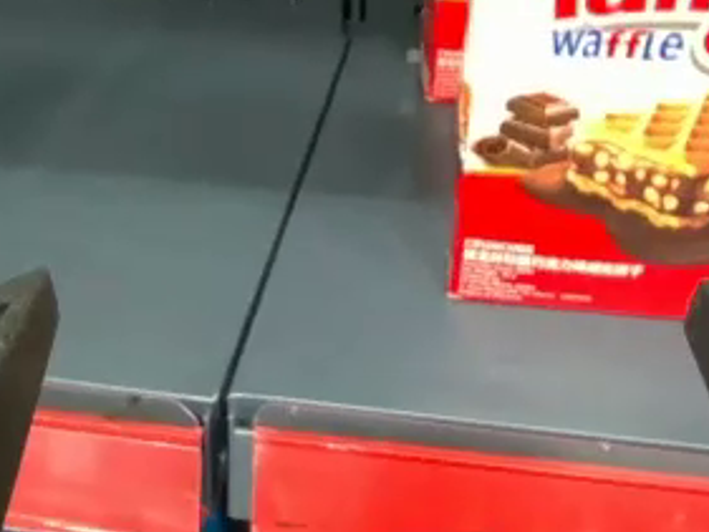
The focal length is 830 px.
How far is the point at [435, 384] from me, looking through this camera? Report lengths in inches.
around 10 inches
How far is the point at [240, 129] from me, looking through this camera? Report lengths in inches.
around 15 inches
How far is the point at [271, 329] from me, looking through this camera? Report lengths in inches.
around 11 inches
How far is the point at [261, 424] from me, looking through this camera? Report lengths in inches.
around 9 inches
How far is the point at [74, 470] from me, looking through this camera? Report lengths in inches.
around 10 inches
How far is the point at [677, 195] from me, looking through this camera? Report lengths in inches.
around 10 inches
